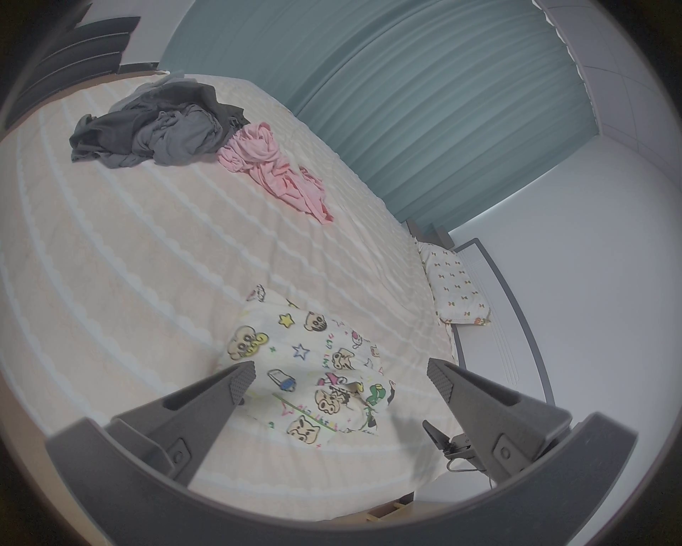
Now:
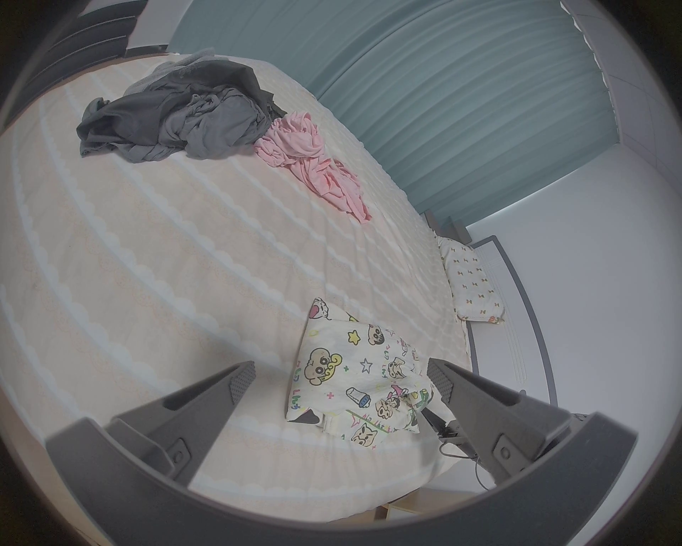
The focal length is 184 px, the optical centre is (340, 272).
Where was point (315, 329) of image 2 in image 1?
[246, 309]
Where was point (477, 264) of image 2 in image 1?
[460, 267]
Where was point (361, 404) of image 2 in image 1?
[283, 387]
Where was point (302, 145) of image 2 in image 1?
[256, 150]
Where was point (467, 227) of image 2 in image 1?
[449, 232]
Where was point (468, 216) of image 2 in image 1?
[451, 221]
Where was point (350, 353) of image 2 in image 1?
[280, 335]
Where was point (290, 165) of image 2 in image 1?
[248, 170]
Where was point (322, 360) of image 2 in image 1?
[246, 337]
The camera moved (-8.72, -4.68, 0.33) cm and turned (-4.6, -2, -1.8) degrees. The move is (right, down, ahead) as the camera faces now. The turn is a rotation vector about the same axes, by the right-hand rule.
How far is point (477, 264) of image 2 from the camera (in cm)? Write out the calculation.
In image 1: (460, 267)
Lens distortion: too large to triangulate
Depth by eye ≈ 116.9 cm
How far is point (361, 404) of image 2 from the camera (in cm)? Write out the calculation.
In image 1: (283, 387)
Lens distortion: too large to triangulate
Depth by eye ≈ 19.3 cm
